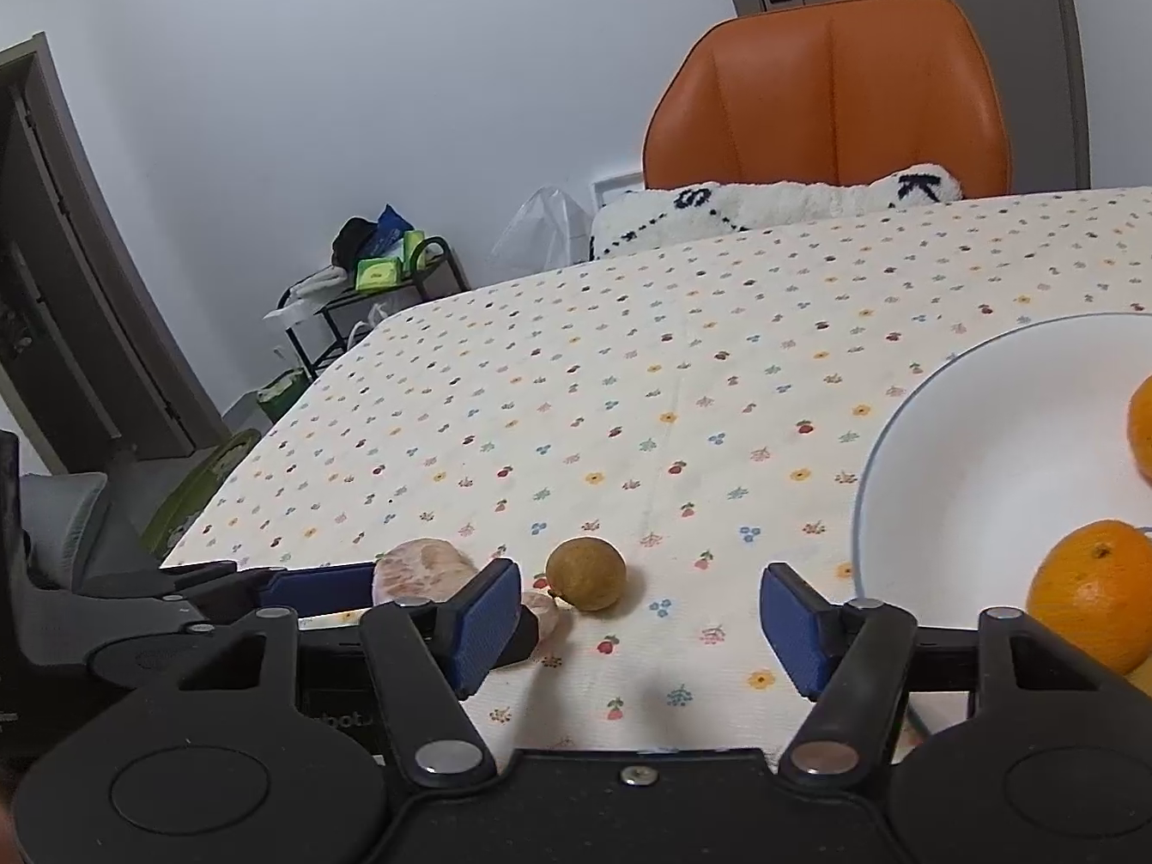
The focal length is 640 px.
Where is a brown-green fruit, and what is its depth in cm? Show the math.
Position in the image: (584, 571)
Edge pixels: (551, 554), (623, 591)
Apparent size = sqrt((623 - 551)**2 + (591 - 554)**2) = 81 px
Actual size ~ 2.8 cm
Distance from the camera = focal length * actual size / apparent size = 640 * 2.8 / 81 = 22.1 cm
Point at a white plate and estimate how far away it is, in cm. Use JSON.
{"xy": [1008, 451], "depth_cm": 19.3}
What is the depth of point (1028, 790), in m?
0.045
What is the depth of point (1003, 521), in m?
0.181
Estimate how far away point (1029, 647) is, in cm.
7.5
